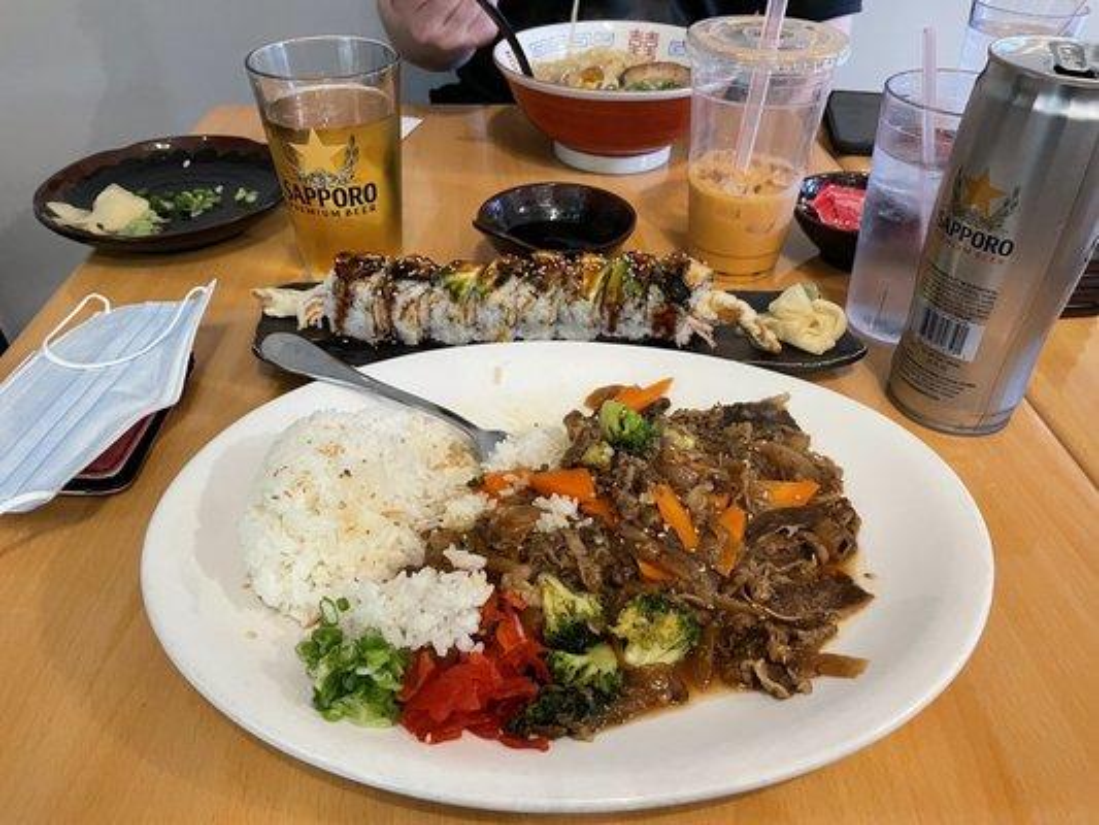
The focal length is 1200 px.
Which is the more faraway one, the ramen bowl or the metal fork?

It's the ramen bowl.

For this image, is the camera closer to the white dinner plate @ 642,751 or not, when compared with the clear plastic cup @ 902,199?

Yes

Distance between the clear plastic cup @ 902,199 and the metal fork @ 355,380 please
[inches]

12.6 in or so.

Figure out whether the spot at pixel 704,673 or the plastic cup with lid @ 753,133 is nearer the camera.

the spot at pixel 704,673

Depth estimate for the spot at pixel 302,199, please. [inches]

Close to 27.9 in.

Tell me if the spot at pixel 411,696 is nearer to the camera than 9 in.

No

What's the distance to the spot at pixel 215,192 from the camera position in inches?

31.7 in or so.

